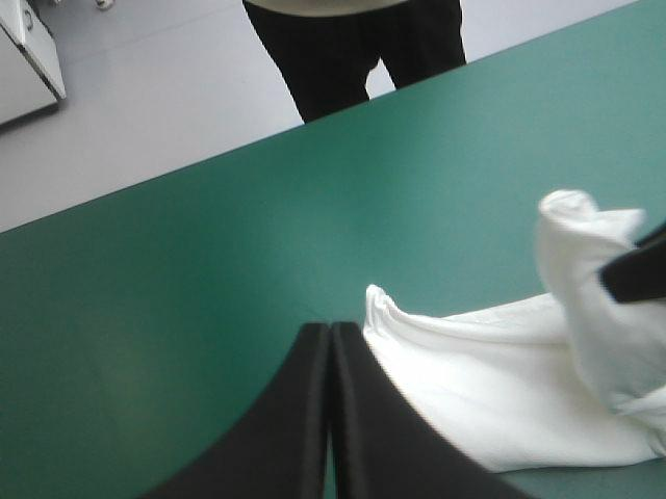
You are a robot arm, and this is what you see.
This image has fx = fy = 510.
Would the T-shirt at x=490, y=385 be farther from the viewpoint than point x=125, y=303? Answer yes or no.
No.

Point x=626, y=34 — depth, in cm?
~64.9 cm.

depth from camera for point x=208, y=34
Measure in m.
~2.262 m.

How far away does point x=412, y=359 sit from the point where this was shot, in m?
~0.452 m.

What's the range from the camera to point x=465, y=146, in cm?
~59.8 cm.

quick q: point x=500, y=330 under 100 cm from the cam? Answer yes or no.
Yes.

